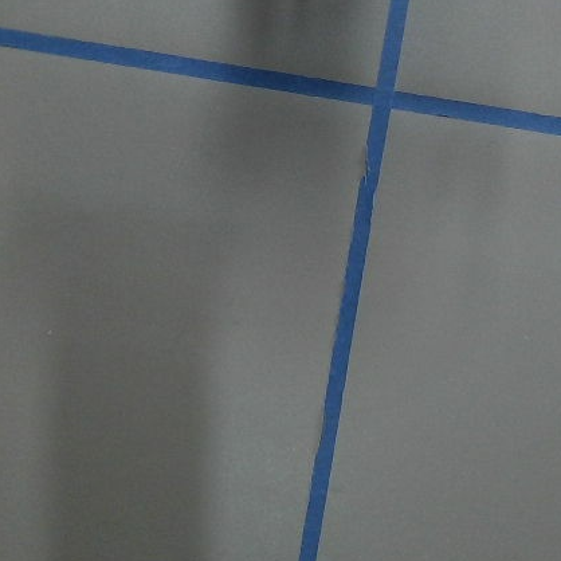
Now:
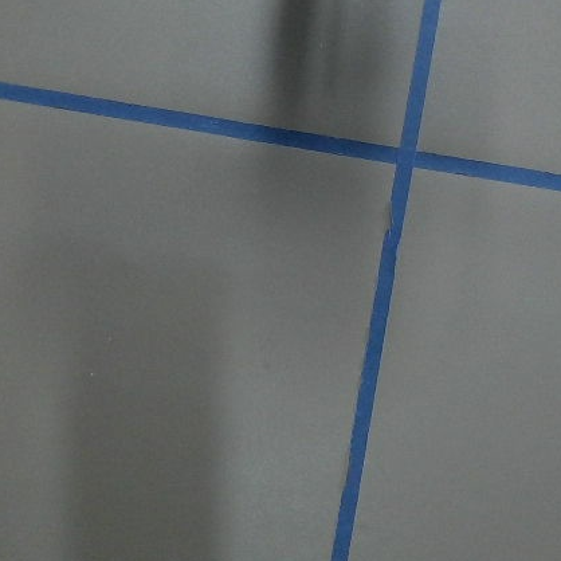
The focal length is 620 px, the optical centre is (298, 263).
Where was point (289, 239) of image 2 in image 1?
[257, 188]
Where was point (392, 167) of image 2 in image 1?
[368, 108]
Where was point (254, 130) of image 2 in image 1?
[218, 69]
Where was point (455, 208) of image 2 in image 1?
[436, 153]
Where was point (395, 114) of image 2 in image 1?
[371, 51]
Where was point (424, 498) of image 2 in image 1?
[402, 460]
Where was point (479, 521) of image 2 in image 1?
[460, 483]
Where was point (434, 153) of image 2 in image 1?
[413, 93]
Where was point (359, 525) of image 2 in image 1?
[333, 488]
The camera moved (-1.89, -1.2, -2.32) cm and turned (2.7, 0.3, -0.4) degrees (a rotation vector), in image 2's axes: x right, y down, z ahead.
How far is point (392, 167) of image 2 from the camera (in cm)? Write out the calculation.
Match in image 1: (368, 108)
Lens distortion: small
Without the rotation = (368, 108) rotated by (-2.7, -0.3, 0.4) degrees = (365, 139)
Shift in y = 139 - 167 = -28 px
Pixels from centre = 139 - 263 = -124 px
Depth = (focal length * move down - pixels from centre * move ahead) / shift = (620 * (-1.2) - (-124) * (-2.32)) / (-28) = (-744 - 287.68) / (-28) = -1031.68 / (-28) = 36.8 cm
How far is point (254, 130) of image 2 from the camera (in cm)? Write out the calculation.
Match in image 1: (218, 69)
Lens distortion: small
Without the rotation = (218, 69) rotated by (-2.7, -0.3, 0.4) degrees = (217, 100)
Shift in x = 217 - 254 = -37 px
Pixels from centre = 217 - 298 = -81 px
Depth = (focal length * move right - pixels from centre * move ahead) / shift = (620 * (-1.89) - (-81) * (-2.32)) / (-37) = (-1171.8 - 187.92) / (-37) = -1359.72 / (-37) = 36.7 cm
